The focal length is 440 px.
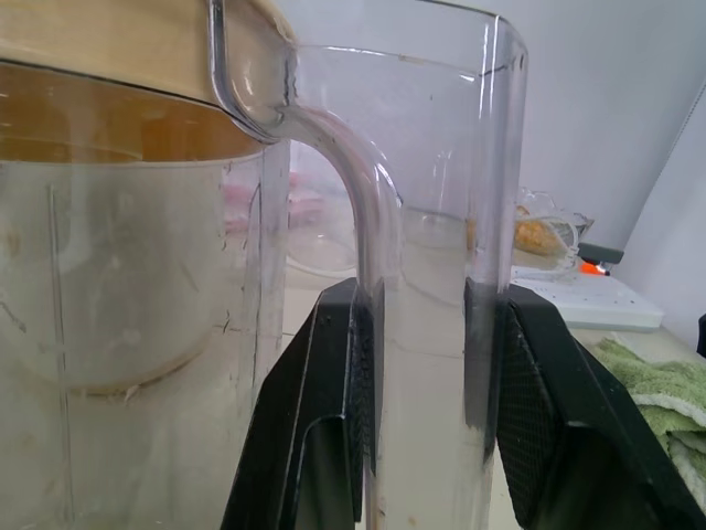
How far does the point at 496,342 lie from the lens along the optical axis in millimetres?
71

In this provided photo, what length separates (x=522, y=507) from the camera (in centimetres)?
6.8

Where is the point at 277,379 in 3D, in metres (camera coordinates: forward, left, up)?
(0.065, 0.011, -0.017)

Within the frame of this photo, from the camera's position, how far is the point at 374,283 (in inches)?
2.64

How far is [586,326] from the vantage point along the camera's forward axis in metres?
0.463

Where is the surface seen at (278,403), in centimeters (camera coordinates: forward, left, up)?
(6.2, 1.0, -2.0)

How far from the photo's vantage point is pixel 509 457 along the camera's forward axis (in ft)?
0.236

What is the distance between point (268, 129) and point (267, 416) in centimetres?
4.8

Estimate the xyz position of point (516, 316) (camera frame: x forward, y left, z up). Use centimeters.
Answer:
(6.9, -2.7, -0.8)

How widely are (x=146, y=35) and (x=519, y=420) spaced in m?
0.081

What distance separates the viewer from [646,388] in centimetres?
28.5

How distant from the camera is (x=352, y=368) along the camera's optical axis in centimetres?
6.7

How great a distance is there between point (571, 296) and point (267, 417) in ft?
1.566

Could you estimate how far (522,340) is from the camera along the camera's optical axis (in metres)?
0.067

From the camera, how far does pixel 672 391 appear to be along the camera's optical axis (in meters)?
0.286
